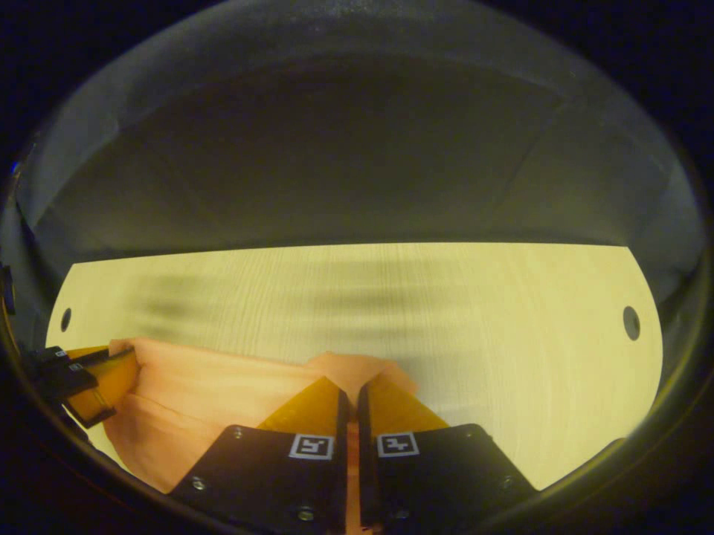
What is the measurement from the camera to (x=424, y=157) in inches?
7.45

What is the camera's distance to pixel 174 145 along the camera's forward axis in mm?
148

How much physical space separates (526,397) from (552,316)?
120 millimetres

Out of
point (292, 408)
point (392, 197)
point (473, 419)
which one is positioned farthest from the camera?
point (392, 197)

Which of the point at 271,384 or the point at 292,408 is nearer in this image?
the point at 292,408

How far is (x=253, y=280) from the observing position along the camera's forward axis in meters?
0.261

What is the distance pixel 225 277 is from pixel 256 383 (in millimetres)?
160

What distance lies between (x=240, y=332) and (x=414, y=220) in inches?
9.49

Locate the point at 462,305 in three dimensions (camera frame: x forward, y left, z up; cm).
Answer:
(23.4, -11.3, -4.5)

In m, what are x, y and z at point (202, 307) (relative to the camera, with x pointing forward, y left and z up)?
(0.236, 0.183, -0.052)

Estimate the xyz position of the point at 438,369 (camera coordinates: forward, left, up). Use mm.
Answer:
(190, -75, -105)

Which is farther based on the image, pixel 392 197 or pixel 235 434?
pixel 392 197

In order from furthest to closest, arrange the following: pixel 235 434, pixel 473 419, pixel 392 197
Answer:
pixel 392 197 > pixel 473 419 > pixel 235 434

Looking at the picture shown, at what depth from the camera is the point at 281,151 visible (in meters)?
0.183

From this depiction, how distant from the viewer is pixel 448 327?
21.8 centimetres

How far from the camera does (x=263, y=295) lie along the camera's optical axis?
0.248m

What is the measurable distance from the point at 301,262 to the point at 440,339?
0.601 feet

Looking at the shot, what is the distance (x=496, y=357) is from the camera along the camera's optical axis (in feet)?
0.625

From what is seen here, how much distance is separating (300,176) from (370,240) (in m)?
0.131

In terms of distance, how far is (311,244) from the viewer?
305 millimetres

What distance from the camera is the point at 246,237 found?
0.294m

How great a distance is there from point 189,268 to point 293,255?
0.521 feet

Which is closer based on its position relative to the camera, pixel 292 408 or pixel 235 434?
pixel 235 434
